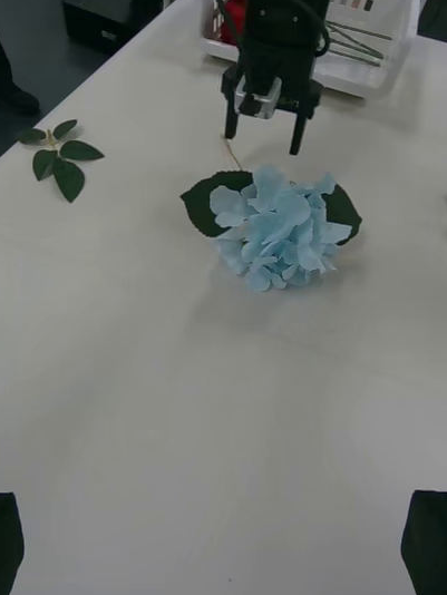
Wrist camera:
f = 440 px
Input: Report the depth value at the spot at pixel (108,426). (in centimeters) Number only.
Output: 39.1
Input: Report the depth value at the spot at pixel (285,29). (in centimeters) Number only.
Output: 44.0
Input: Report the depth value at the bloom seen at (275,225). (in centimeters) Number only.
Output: 43.2
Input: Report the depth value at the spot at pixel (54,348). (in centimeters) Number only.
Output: 42.7
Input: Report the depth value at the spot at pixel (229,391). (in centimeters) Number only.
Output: 42.3
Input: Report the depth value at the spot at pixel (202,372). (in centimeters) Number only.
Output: 43.2
